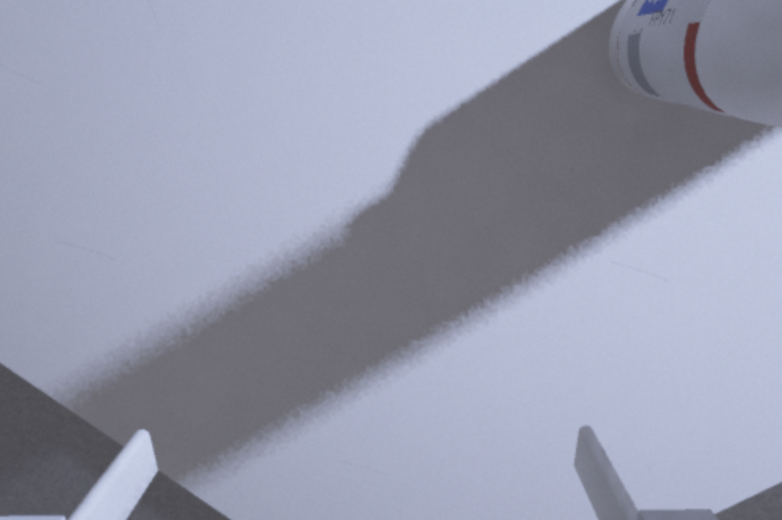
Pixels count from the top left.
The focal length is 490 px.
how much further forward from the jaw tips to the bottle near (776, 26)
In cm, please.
7.9 cm
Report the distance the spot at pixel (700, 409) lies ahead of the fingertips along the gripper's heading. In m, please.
0.236 m
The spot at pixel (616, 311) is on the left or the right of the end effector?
Right
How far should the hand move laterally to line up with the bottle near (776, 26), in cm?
13.2 cm right
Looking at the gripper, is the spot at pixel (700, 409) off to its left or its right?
Right
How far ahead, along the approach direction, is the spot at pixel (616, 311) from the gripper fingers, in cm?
23.5 cm
